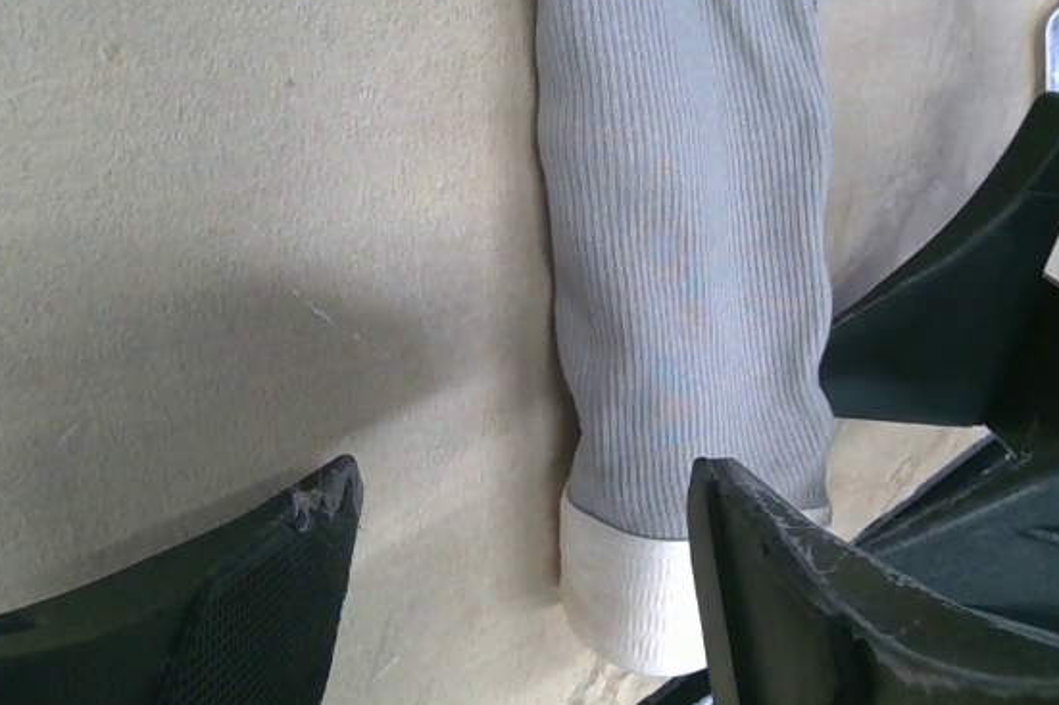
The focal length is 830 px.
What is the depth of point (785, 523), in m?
0.115
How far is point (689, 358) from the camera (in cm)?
17.1
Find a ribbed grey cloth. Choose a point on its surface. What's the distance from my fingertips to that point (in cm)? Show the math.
Where the fingertips would meet: pixel (541, 476), depth ≈ 14.8 cm
Ribbed grey cloth: pixel (683, 98), depth ≈ 16.0 cm
Forward = object depth - fingertip depth = 16.0 - 14.8 = 1.2 cm
Right of the fingertips ≈ 2.7 cm
Down from the fingertips ≈ -7.1 cm
Straight-line distance = √(forward² + right² + down²) = √(1.2² + 2.7² + (-7.1)²) = 7.7 cm
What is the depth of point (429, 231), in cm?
15.8
